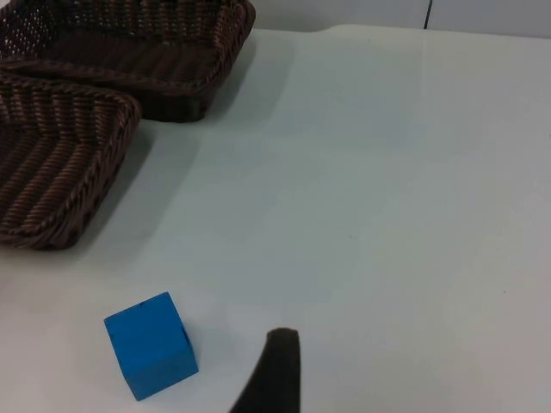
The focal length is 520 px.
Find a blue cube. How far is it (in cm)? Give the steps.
Location: (150, 340)
Opposite edges: (134, 306), (168, 385)
Size in pixels = √((168 - 134)² + (385 - 306)²) = 86 px
Physical size ≈ 6.5 cm
Depth = focal length · physical size / size in pixels = 520 · 6.5 / 86 = 39.3 cm
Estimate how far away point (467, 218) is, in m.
0.500
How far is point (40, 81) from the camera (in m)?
0.542
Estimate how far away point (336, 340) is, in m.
0.421
